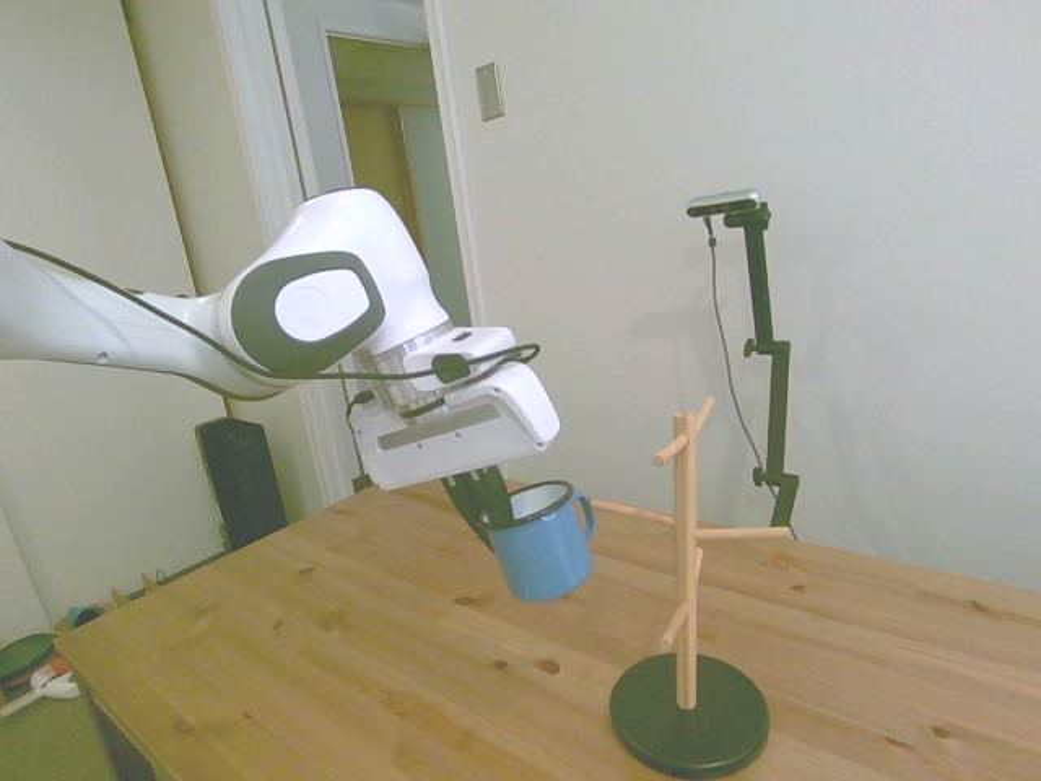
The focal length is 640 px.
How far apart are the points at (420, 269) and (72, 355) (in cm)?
26.0
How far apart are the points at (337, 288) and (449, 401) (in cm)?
12.9
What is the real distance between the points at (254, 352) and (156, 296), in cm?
13.4
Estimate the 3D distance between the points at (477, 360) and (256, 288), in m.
0.164
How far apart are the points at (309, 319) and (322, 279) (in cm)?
3.1
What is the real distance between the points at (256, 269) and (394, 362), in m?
0.124
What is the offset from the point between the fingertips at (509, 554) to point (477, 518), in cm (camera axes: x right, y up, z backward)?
-2.9, 3.6, 1.4
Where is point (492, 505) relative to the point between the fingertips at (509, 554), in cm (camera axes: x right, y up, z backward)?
-1.5, 5.0, 2.7
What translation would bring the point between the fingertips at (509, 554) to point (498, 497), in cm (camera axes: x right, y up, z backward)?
-1.0, 5.7, 2.3
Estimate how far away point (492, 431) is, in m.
0.528
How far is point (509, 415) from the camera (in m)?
0.515
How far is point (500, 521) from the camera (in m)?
0.570
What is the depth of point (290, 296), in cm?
44.3
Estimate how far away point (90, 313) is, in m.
0.468
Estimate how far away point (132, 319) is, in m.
0.488
